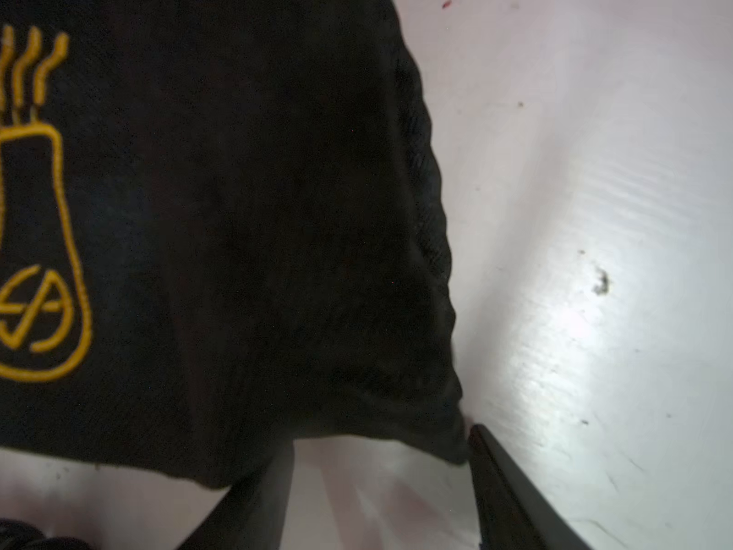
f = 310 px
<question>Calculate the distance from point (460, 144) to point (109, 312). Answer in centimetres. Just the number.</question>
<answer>10.7</answer>
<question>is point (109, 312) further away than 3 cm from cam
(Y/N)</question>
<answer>Y.</answer>
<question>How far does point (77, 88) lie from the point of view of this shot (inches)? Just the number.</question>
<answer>3.2</answer>
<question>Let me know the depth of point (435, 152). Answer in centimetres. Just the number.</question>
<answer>10.2</answer>
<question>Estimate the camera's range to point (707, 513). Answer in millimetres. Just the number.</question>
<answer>83</answer>
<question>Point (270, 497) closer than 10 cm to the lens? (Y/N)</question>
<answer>Y.</answer>
